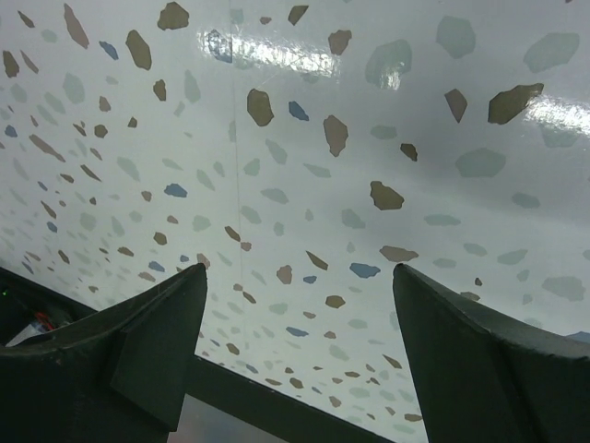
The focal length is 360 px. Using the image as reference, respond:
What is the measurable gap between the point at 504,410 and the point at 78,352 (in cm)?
7.8

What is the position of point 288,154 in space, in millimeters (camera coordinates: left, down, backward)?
(8, -38, -192)

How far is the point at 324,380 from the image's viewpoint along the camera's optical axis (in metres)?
0.329

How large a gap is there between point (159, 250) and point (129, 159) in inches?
3.37

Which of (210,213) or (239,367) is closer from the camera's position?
(210,213)

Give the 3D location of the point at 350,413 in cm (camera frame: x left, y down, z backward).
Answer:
(-4.7, 18.2, -35.1)

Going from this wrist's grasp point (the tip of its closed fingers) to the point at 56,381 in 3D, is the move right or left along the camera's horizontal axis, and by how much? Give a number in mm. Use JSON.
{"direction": "left", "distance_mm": 38}

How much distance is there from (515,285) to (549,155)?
0.075m

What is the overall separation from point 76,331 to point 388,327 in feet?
0.680

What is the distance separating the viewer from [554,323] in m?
0.195

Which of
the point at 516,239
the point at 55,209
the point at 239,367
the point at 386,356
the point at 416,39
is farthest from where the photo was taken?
the point at 239,367

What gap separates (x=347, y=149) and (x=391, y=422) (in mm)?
273

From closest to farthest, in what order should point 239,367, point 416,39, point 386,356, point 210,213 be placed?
point 416,39, point 210,213, point 386,356, point 239,367

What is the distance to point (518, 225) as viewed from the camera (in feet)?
0.551

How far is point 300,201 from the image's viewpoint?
8.23 inches

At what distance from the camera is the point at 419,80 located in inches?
5.74

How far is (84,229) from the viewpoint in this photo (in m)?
0.324

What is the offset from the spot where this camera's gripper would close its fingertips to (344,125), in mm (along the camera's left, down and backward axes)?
(-21, -65, -21)

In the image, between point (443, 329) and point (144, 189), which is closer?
point (443, 329)

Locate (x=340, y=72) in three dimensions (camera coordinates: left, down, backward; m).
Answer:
(-0.016, -0.066, -0.155)

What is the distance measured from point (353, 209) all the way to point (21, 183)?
0.302 metres

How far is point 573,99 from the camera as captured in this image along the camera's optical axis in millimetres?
130

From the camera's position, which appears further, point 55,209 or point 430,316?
point 55,209

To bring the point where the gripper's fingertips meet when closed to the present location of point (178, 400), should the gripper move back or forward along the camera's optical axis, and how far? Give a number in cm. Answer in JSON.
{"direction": "back", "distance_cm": 3.6}

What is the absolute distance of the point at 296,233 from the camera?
22.7 cm

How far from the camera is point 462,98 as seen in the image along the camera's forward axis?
144 millimetres

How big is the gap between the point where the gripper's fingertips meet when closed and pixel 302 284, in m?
0.108
